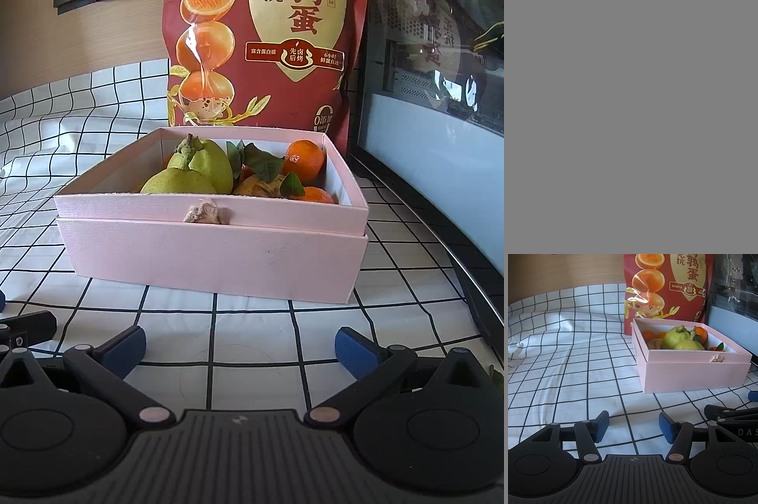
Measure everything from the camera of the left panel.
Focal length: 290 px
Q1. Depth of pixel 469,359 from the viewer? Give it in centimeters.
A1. 6.9 cm

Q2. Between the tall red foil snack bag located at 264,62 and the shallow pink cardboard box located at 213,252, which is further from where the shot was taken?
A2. the tall red foil snack bag

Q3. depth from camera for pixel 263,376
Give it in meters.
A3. 0.136 m

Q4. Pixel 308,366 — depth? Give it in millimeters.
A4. 141 mm

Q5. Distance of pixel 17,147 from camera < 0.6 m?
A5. yes

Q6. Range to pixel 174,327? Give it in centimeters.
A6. 15.9 cm

